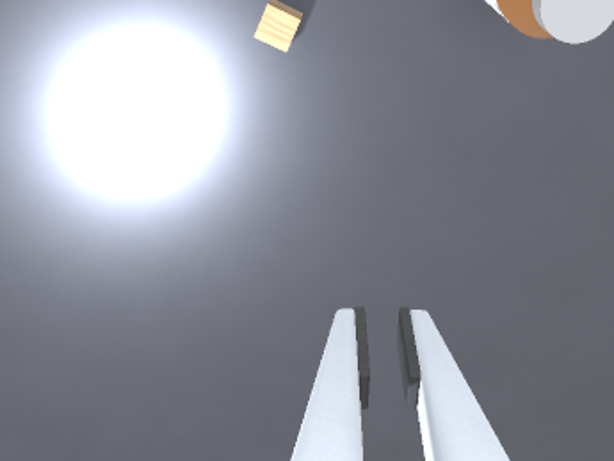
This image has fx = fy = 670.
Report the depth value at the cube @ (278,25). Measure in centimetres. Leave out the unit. 37.4
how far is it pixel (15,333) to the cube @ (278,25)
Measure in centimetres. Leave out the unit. 30.9
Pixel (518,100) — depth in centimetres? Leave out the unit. 40.6
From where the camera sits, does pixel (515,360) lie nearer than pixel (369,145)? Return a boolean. false
